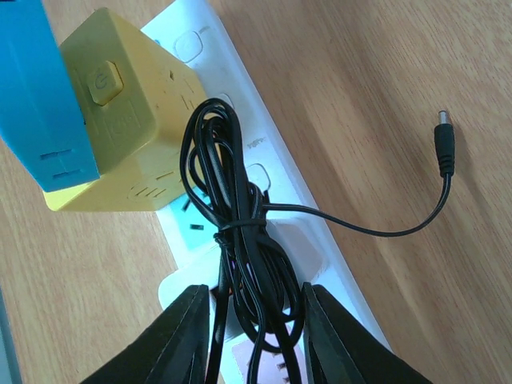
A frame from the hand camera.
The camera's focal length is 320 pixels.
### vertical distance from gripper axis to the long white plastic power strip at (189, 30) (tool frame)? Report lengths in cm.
7.6 cm up.

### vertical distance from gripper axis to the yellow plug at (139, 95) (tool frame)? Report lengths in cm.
5.5 cm up.

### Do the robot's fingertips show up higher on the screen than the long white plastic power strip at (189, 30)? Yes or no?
No.

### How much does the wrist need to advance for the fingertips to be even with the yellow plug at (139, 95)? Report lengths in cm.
Around 3.7 cm forward.

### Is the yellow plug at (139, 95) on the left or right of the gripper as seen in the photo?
The yellow plug at (139, 95)? left.

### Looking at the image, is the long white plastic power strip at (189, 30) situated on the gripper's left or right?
Going by the photo, left.

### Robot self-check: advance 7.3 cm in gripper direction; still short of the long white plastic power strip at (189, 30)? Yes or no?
yes

